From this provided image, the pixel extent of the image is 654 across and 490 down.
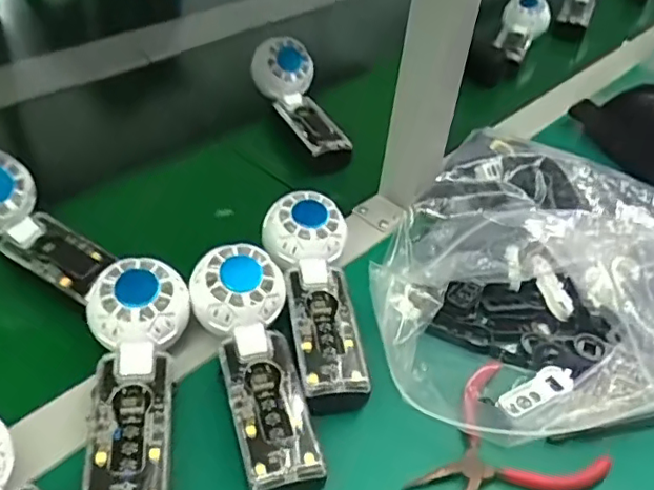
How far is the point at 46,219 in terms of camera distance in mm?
491

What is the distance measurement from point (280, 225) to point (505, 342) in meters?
0.19

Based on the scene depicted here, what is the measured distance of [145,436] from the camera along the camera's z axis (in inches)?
14.22

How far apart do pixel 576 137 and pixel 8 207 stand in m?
0.54

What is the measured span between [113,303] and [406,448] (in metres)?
0.20

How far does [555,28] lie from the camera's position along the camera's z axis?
0.90 metres

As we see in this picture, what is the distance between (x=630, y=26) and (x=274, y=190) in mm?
732

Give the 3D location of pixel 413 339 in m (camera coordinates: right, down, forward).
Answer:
(0.062, 0.067, 0.461)

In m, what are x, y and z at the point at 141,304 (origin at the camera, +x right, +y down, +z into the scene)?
(-0.115, 0.037, 0.401)

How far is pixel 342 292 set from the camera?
45.1 centimetres

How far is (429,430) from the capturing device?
0.40m

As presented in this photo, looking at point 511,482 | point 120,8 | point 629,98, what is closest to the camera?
point 511,482

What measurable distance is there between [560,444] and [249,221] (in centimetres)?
34.4

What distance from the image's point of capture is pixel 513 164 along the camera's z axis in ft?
1.91

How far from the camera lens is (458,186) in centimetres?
56.0

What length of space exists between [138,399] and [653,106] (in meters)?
0.55

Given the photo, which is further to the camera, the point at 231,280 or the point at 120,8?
the point at 120,8

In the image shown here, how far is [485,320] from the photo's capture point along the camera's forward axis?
19.08 inches

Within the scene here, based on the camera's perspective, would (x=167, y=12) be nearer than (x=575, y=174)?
No

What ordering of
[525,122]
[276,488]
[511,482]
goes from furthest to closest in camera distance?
[525,122] → [511,482] → [276,488]

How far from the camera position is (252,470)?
351mm

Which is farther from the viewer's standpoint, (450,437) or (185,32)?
(185,32)

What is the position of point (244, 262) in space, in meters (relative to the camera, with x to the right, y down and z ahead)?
(-0.055, 0.012, 0.429)
